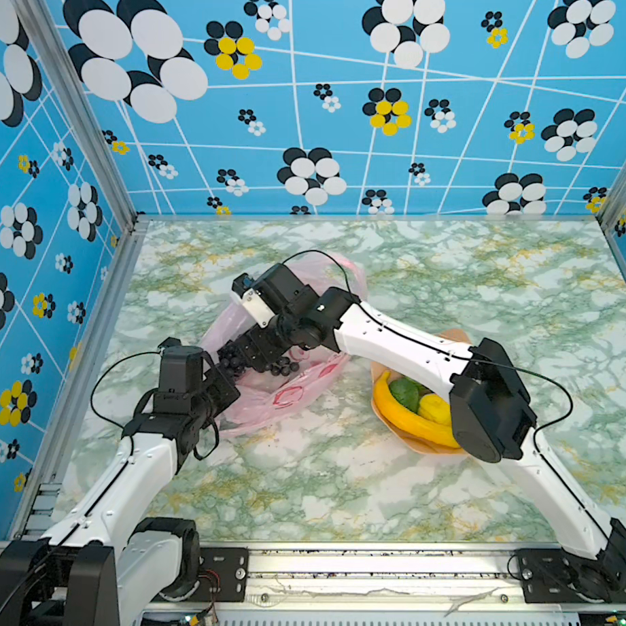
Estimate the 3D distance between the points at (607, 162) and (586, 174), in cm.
5.2
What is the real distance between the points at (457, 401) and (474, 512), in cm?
36.7
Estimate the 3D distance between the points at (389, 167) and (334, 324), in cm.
59.7
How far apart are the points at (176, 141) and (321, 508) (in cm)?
78.8
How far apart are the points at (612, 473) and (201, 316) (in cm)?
81.9
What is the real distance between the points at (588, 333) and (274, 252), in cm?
69.3
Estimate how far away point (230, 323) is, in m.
0.87
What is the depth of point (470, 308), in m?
1.06
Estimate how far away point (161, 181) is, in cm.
118.8
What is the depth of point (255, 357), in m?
0.82
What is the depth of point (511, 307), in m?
1.06
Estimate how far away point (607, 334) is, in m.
1.02
